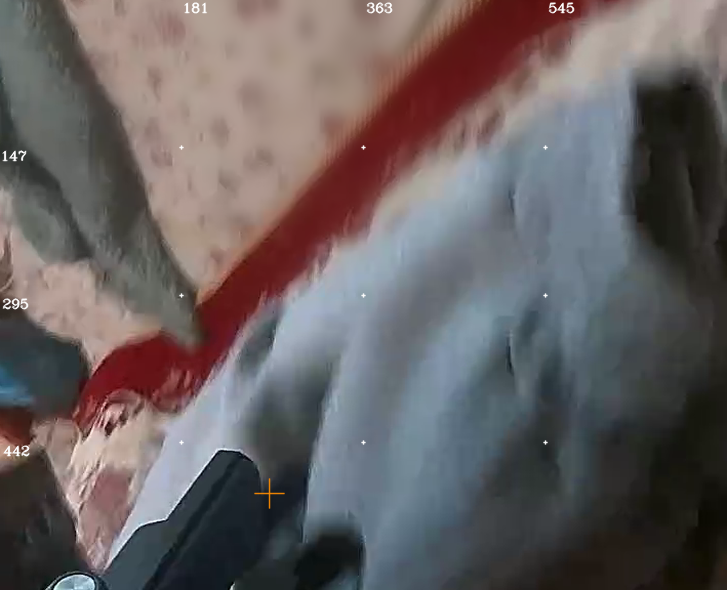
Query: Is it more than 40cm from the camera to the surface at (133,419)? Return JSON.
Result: {"answer": true}
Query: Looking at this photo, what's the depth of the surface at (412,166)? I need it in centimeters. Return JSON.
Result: {"answer_cm": 44}
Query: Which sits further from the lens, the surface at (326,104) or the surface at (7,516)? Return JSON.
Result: {"answer": "surface at (326,104)"}
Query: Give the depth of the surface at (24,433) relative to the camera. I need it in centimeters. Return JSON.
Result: {"answer_cm": 129}
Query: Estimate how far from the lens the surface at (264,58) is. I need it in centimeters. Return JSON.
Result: {"answer_cm": 54}
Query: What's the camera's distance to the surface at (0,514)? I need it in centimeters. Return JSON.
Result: {"answer_cm": 19}
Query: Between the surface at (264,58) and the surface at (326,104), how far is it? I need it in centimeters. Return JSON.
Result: {"answer_cm": 8}
